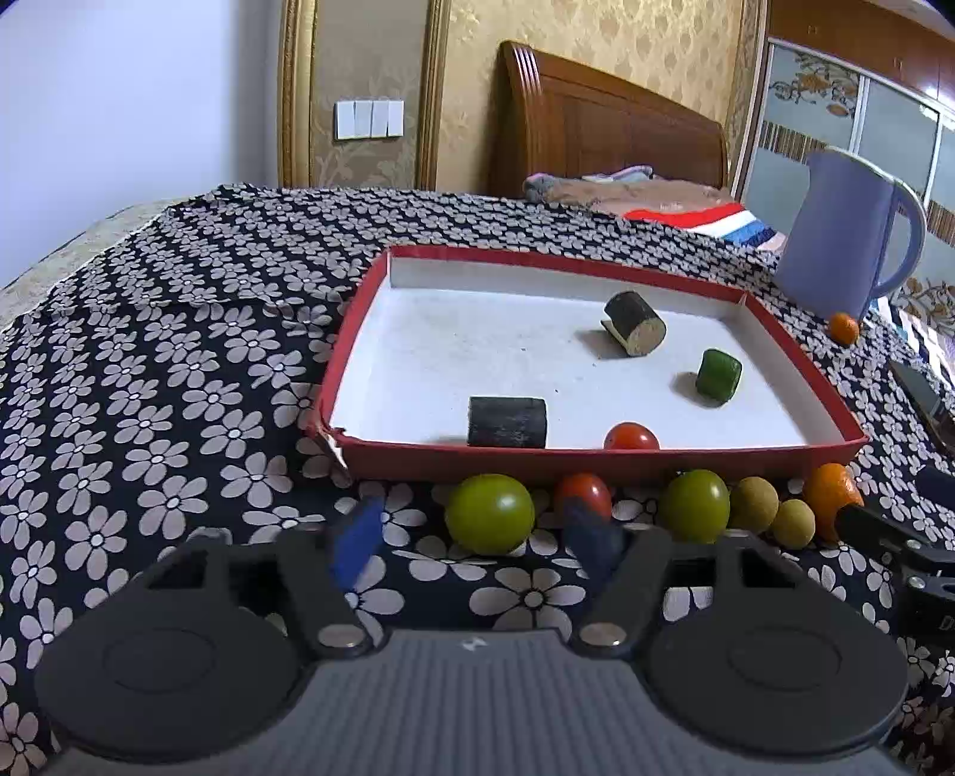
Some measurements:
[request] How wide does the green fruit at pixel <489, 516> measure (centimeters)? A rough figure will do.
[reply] Width-wise, the green fruit at pixel <489, 516> comes in at 3 cm.
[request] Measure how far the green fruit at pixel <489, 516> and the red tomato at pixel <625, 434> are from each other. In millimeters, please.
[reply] Measured in 3D, the distance from the green fruit at pixel <489, 516> to the red tomato at pixel <625, 434> is 83 mm.
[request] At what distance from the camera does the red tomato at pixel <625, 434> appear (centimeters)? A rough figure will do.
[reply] The camera is separated from the red tomato at pixel <625, 434> by 20 cm.
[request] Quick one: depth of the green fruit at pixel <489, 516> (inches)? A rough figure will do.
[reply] The green fruit at pixel <489, 516> appears at a camera distance of 6 in.
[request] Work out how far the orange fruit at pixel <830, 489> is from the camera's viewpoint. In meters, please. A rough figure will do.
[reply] From the viewpoint of this photo, the orange fruit at pixel <830, 489> is 0.18 m away.
